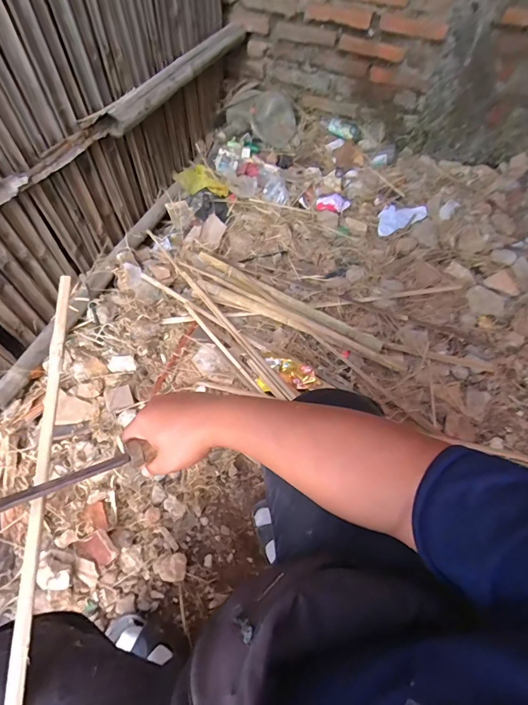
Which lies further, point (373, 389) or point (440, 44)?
point (440, 44)

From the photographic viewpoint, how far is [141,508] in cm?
78.4

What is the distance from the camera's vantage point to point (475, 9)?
121.9 centimetres

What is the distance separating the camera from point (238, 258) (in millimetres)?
1186

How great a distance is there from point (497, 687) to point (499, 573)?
0.07m

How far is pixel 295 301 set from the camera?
100.5cm

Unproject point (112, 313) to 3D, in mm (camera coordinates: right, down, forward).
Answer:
(-381, -98, 978)

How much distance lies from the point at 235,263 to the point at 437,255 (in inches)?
23.68

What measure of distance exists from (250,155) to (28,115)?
0.80 m

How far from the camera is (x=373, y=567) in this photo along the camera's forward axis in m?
0.39

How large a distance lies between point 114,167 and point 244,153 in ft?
1.83

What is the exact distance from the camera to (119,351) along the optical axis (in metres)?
0.92

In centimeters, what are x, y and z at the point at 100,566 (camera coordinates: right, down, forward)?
(-30.1, 39.4, 71.6)

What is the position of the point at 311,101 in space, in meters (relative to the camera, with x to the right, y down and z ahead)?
(0.180, -0.958, 1.487)

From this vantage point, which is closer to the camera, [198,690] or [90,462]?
[198,690]

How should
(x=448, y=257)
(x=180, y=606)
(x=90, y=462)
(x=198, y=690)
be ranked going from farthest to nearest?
1. (x=448, y=257)
2. (x=90, y=462)
3. (x=180, y=606)
4. (x=198, y=690)

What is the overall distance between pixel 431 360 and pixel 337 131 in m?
1.00

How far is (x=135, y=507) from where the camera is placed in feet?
2.56

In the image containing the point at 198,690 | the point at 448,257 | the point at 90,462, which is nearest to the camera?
the point at 198,690

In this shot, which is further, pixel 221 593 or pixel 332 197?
pixel 332 197

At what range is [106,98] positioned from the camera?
93.5 centimetres

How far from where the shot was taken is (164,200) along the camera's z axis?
1.22 meters

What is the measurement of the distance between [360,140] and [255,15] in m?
0.55
